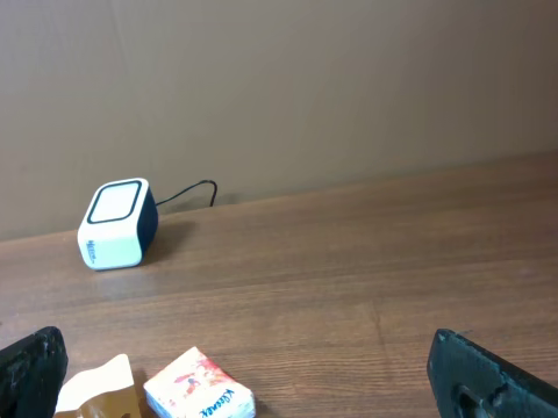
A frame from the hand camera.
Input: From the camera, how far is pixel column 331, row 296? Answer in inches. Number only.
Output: 15.4
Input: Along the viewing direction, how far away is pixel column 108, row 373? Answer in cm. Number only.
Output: 31.3
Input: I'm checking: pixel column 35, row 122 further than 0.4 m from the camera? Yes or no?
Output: yes
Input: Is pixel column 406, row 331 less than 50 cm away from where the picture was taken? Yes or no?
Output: yes
